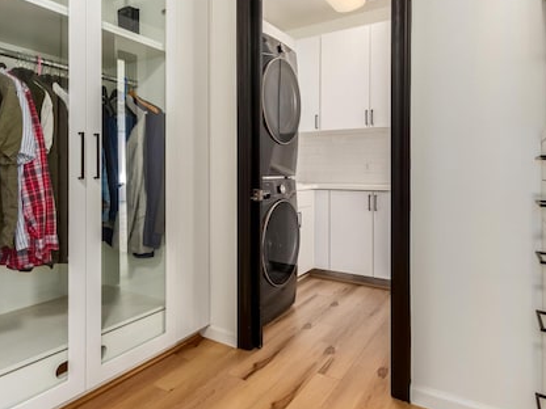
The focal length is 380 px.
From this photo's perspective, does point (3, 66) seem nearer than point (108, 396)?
Yes

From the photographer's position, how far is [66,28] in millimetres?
1457

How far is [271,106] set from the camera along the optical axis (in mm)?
2538

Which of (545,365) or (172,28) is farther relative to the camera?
(172,28)

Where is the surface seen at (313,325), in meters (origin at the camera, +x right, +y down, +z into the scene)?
(0.25, 0.80, 2.66)

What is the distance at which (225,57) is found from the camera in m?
2.17

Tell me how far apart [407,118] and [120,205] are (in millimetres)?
1397

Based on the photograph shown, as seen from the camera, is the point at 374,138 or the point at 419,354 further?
the point at 374,138

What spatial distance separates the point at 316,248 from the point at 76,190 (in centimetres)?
259

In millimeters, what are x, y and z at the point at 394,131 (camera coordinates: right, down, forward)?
(534, -333, 1762)

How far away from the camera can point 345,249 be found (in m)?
3.62

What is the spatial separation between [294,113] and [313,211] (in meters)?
1.11

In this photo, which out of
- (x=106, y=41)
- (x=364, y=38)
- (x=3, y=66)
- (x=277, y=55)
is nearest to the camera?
(x=3, y=66)

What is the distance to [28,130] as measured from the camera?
137 cm

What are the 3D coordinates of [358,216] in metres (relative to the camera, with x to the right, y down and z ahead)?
(0.75, 0.10, 3.57)

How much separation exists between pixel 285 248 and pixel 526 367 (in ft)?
4.85

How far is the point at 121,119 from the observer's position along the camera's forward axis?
1.77 metres

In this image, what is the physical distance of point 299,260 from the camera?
347 cm

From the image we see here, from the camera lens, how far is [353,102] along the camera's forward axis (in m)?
3.60

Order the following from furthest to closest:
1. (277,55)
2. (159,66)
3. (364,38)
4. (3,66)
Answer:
(364,38)
(277,55)
(159,66)
(3,66)

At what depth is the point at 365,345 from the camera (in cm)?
238

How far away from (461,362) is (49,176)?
1.89m

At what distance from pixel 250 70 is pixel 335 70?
179 cm
